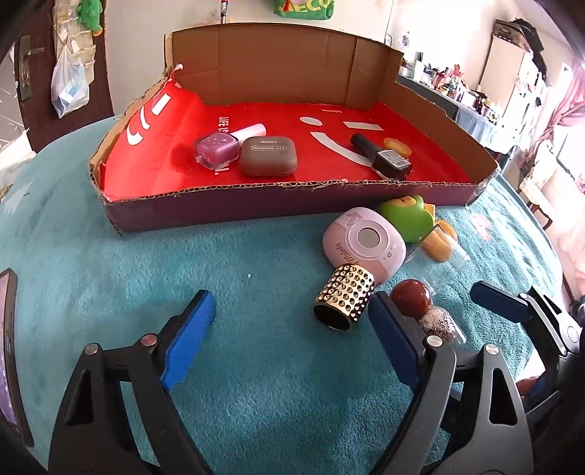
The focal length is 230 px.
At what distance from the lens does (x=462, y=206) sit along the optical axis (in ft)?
0.70

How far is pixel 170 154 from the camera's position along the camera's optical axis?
0.583ft

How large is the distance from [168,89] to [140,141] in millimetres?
127

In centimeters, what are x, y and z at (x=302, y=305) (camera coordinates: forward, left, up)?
(12.3, -0.7, -4.1)

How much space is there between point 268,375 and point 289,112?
1.050 feet

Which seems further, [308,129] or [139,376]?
[308,129]

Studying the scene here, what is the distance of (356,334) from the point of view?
0.11m

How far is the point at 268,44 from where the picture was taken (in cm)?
24.4

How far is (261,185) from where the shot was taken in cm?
12.1

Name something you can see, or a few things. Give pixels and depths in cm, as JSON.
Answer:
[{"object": "cardboard tray", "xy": [226, 208], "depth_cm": 13.8}, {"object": "studded gold cylinder", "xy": [344, 297], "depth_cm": 10.7}]

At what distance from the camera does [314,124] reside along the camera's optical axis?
0.28 metres

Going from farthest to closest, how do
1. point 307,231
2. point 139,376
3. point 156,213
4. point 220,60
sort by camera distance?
point 220,60 → point 307,231 → point 156,213 → point 139,376

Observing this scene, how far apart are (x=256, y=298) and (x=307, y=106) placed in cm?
32.4

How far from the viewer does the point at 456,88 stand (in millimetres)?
1138

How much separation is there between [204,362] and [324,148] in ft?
0.74

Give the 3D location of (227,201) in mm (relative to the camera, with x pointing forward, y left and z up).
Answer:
(130, 37, 19)

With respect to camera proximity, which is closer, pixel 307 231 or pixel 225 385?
pixel 225 385

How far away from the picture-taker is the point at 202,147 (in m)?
0.18
